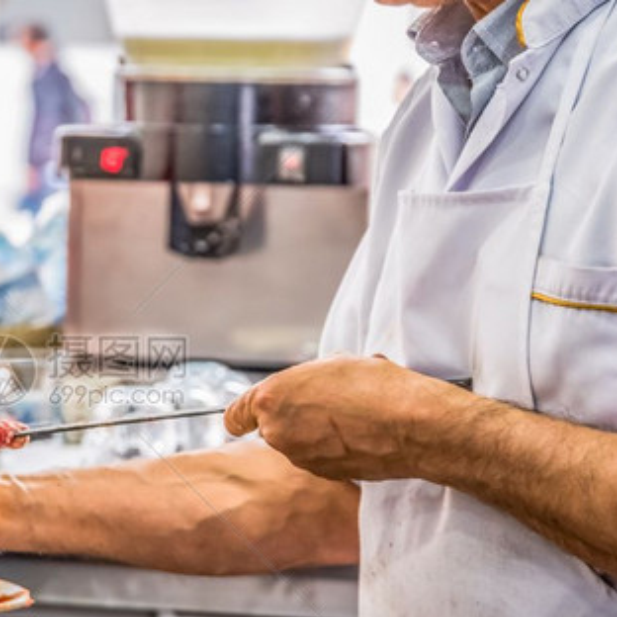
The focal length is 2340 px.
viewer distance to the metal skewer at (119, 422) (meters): 1.53
